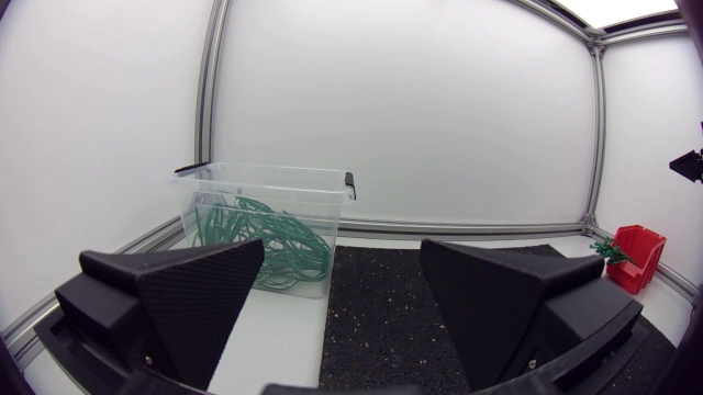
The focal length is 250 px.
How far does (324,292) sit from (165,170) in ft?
1.409

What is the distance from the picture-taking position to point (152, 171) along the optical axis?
0.413 meters

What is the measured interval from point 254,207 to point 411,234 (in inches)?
16.91

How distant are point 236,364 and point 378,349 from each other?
0.163 m

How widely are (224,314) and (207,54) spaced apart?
66.7cm

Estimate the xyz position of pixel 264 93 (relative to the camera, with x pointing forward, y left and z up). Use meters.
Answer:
(0.595, 0.198, 0.219)

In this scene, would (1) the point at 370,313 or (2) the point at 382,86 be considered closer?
(1) the point at 370,313

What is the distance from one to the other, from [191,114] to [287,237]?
450 millimetres

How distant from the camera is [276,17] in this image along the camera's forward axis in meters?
0.552

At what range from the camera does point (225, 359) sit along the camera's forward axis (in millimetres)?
203

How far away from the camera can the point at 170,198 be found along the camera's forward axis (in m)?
0.483

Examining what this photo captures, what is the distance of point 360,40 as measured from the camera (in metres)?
0.562

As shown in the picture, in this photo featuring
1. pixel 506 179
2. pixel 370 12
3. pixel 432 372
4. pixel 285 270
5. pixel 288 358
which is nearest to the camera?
pixel 432 372

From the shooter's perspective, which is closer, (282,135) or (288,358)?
(288,358)

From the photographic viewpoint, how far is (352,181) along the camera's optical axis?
36.2cm

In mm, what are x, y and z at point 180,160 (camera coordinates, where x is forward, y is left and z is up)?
(517, 391, 44)

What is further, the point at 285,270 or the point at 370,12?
the point at 370,12

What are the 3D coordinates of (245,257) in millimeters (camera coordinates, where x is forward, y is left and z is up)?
(86, 36, -30)

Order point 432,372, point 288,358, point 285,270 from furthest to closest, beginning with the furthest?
point 285,270 → point 288,358 → point 432,372

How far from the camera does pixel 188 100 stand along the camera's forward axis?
1.681ft

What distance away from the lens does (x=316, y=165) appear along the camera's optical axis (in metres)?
0.627

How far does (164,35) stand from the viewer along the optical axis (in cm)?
36.2

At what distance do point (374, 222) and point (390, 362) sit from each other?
417 millimetres
